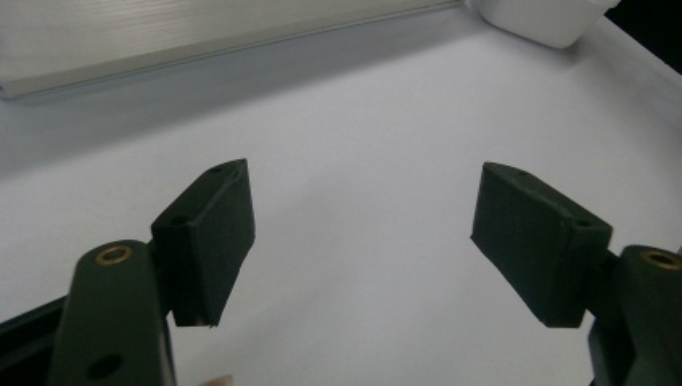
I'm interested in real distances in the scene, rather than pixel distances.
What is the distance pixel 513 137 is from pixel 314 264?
204 millimetres

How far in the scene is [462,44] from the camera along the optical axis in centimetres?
33.4

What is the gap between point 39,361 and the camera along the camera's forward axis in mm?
61

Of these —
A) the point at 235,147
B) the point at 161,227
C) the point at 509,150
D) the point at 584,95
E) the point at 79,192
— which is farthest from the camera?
the point at 584,95

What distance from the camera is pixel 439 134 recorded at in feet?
0.860

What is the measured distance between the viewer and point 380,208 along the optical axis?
8.41 inches

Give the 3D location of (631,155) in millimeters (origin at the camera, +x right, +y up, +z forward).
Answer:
(271, 36, 323)

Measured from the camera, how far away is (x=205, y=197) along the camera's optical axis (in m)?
0.082

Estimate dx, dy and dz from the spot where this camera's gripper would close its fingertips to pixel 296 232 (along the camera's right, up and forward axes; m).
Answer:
(-0.029, -0.026, 0.083)

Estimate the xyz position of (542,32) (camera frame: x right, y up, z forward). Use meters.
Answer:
(0.209, 0.167, 0.359)

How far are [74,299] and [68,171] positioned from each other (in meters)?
0.146

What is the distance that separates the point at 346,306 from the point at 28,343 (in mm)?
133

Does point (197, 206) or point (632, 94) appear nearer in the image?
point (197, 206)

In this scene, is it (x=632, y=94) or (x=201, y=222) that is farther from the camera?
(x=632, y=94)

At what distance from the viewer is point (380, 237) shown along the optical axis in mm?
204

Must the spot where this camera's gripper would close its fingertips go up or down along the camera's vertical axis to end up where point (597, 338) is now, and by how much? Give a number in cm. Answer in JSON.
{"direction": "down", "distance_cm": 3.3}

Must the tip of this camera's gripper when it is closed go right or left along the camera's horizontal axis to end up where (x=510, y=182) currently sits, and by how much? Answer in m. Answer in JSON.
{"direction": "right", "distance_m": 0.041}

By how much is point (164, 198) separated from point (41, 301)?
0.064 meters

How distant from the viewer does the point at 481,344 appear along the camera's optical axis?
0.617 ft

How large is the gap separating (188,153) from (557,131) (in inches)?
11.85

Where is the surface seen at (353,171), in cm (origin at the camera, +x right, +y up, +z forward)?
(0.7, 1.4, 22.2)

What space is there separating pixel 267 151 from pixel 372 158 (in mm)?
68

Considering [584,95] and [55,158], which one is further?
[584,95]

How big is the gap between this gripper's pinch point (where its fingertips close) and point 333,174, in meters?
0.109

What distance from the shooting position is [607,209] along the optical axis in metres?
0.275

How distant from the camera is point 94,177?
17.4 centimetres

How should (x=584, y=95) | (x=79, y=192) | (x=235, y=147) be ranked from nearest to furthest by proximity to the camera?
1. (x=79, y=192)
2. (x=235, y=147)
3. (x=584, y=95)
